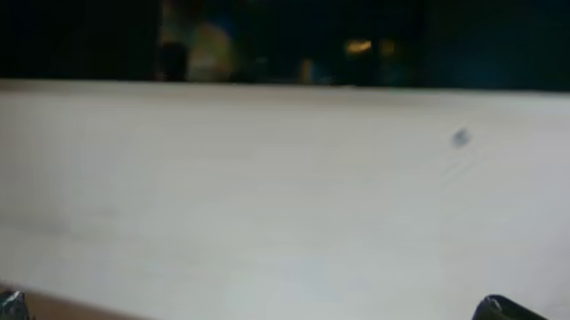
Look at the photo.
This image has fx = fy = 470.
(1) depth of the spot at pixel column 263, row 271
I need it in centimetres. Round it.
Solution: Approx. 70 centimetres.
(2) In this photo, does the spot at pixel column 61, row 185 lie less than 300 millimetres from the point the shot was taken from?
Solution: No.
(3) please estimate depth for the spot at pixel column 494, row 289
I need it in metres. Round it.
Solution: Approx. 0.61 metres.
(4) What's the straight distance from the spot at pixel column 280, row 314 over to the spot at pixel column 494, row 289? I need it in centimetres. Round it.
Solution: Approx. 29 centimetres.
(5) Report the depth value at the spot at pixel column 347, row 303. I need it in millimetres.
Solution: Approx. 663 millimetres.
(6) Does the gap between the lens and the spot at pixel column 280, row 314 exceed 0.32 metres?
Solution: Yes.
